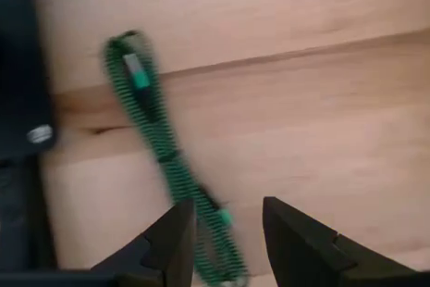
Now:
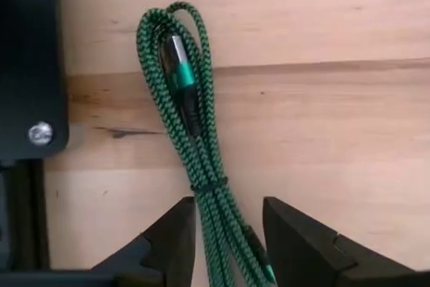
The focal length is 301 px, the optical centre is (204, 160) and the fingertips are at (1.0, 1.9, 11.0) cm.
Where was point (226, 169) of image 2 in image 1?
[179, 144]
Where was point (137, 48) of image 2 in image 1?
[102, 66]
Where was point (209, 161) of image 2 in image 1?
[166, 139]
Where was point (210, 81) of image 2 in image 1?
[159, 84]
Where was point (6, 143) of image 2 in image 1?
[10, 145]
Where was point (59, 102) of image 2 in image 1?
[48, 110]
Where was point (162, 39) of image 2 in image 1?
[121, 57]
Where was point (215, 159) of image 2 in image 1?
[171, 138]
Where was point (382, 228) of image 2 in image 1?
[302, 173]
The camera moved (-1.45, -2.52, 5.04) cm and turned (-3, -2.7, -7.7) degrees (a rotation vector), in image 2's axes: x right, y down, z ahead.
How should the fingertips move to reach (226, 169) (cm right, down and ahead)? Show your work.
Match in image 1: (179, 144)
Lens distortion: small
Corrected for the turn = (179, 144) rotated by (3, 2.7, 7.7) degrees = (197, 126)
Disparity in y = 126 - 169 = -43 px
Pixels from centre = 126 - 160 = -34 px
Depth = (focal length * move down - pixels from centre * move ahead) / disparity = (301 * (-2.52) - (-34) * 5.04) / (-43) = (-758.52 - (-171.36)) / (-43) = -587.16 / (-43) = 13.7 cm
Right of the camera = (x - centre x) * depth / focal length = (226 - 204) * 13.7 / 301 = 1.0 cm
Down from the camera = (y - centre y) * depth / focal length = (169 - 160) * 13.7 / 301 = 0.4 cm
Offset = (right, down, depth) - fingertips = (1.0, 0.4, 13.7) - (1.0, 1.9, 11.0) = (0.0, -1.5, 2.7) cm
Between the fingers? no
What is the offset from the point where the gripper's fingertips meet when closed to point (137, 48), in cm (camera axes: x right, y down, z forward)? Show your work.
Match in image 1: (102, 66)
Lens distortion: small, but the shift is too small to rely on once the turn is undone
Estimated depth ≈ 13.2 cm
Right of the camera = (x - centre x) * depth / focal length = (137 - 204) * 13.2 / 301 = -2.9 cm
Down from the camera = (y - centre y) * depth / focal length = (48 - 160) * 13.2 / 301 = -4.9 cm
Offset = (right, down, depth) - fingertips = (-2.9, -4.9, 13.2) - (1.0, 1.9, 11.0) = (-3.9, -6.8, 2.2) cm
Between the fingers? no
